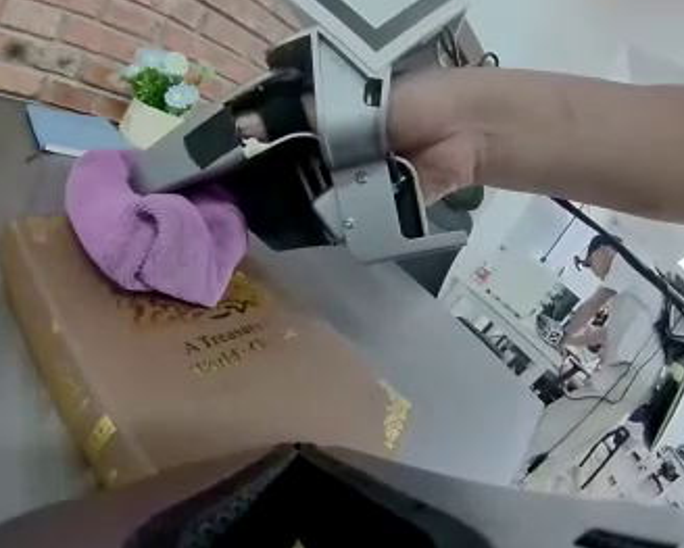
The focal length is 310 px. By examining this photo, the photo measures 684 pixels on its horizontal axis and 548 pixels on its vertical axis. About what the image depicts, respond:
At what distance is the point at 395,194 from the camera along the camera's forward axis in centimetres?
15.8

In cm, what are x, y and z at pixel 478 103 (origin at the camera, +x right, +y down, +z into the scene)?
(6.8, -8.2, 14.1)

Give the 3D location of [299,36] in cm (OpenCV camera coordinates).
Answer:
(-1.5, -9.9, 11.4)

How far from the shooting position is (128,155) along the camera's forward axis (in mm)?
160

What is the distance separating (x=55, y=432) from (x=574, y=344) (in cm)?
190.0

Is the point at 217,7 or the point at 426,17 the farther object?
the point at 217,7

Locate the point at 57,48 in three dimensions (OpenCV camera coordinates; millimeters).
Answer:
(-490, -426, 363)

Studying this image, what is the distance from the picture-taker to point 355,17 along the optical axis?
11.5cm

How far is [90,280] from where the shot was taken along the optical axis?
11.8 centimetres

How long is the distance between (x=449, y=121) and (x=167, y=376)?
16.8cm

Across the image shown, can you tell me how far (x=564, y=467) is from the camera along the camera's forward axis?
1.300 meters

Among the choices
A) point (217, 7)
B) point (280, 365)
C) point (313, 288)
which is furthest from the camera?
point (217, 7)

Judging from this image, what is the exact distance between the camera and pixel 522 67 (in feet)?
3.237

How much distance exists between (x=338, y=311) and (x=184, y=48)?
2.006 ft

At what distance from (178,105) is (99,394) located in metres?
0.496

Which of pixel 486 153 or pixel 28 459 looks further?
pixel 486 153

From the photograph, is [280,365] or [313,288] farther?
[313,288]

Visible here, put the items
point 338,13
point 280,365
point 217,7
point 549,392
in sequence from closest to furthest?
point 338,13 < point 280,365 < point 217,7 < point 549,392

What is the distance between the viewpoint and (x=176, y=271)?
0.477 ft

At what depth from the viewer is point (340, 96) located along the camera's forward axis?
0.121 m

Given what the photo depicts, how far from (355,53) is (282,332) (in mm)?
144

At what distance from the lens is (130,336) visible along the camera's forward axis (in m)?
0.108

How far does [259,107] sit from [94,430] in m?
0.154
